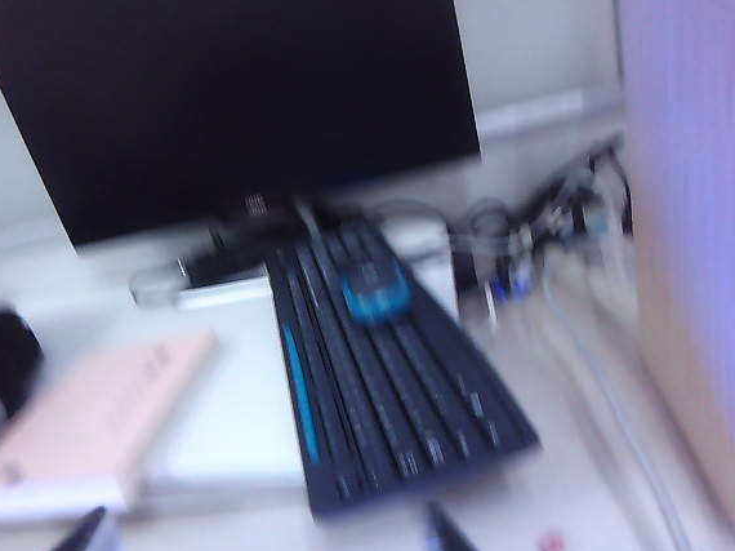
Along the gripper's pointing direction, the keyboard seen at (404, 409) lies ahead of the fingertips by two hundred thirty-four millimetres.
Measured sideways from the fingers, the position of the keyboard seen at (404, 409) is fifty-four millimetres to the right.
